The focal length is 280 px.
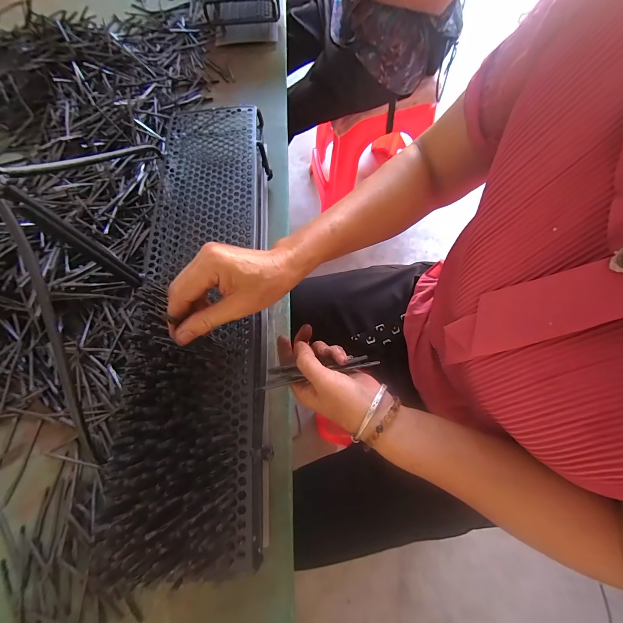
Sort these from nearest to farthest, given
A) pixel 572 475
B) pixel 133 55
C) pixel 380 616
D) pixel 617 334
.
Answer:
pixel 617 334, pixel 572 475, pixel 133 55, pixel 380 616

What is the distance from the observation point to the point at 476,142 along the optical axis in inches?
9.73

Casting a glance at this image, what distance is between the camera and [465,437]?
0.835ft

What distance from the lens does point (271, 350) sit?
0.406m

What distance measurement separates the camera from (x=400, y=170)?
0.301m

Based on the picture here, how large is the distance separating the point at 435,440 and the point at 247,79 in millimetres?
768

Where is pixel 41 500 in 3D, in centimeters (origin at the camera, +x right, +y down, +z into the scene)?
(-33.3, 23.4, 34.5)

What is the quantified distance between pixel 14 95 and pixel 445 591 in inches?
61.58

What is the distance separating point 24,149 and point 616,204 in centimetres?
88.5

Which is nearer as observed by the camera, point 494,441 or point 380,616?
point 494,441

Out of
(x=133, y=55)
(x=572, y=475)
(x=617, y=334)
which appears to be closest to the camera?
(x=617, y=334)

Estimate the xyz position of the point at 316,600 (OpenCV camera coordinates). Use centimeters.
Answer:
(1.3, 78.3, 75.9)

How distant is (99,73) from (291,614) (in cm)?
89.8

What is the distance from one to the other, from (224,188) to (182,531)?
0.394 meters

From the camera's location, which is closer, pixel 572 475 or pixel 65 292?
pixel 572 475

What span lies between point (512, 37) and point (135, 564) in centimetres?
50.3

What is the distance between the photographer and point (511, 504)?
0.231m

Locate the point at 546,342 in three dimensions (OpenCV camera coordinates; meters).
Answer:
(0.171, 0.023, 0.203)

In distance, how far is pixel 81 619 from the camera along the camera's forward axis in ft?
1.005

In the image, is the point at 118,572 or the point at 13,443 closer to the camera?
the point at 118,572

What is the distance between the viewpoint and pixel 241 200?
38.7cm

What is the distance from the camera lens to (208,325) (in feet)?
0.794

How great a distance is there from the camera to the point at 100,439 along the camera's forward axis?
35.6cm
